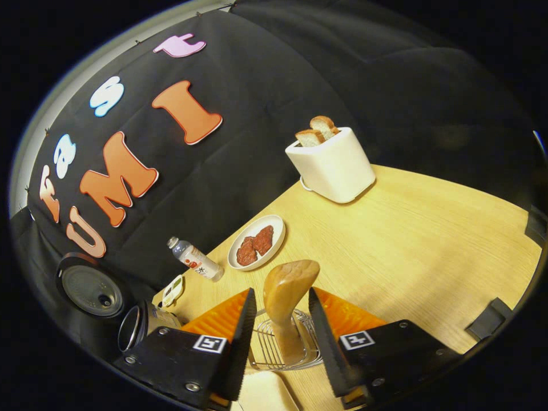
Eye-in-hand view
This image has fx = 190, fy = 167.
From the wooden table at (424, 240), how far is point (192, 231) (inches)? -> 29.9 inches.
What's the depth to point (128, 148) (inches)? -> 19.9 inches.
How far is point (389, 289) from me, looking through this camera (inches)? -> 7.3 inches.
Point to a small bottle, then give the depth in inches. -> (194, 260), 17.8 inches
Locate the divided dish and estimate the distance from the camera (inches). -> There isn't a divided dish in this view.
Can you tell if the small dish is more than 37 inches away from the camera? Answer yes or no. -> No.
